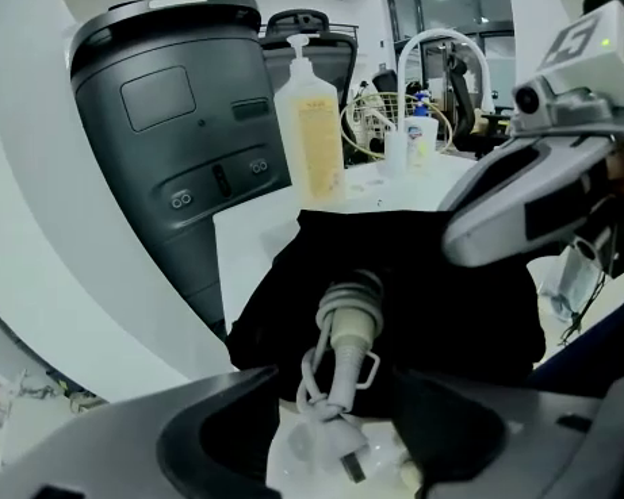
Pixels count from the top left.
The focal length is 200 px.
Question: depth check: the spot at pixel (278, 87) beyond the spot at pixel (348, 108)?
(A) No
(B) Yes
Answer: A

Question: What's the range from the camera to the spot at pixel (410, 188)?
(A) 23 cm
(B) 46 cm
Answer: B

Question: How far are the spot at pixel (202, 235) and the spot at pixel (233, 179) from each other?
(A) 37 cm
(B) 18 cm
(C) 8 cm
(D) 4 cm
Answer: B

Question: Need to know the nearer one: the spot at pixel (233, 179) or the spot at pixel (372, 204).
(A) the spot at pixel (372, 204)
(B) the spot at pixel (233, 179)
Answer: A

Question: What's the camera's distance to the spot at pixel (489, 162)?
(A) 5 cm
(B) 10 cm
Answer: B

Question: Distance of the spot at pixel (202, 235) from the lens?
(A) 25 cm
(B) 11 cm
(C) 116 cm
(D) 54 cm
Answer: D

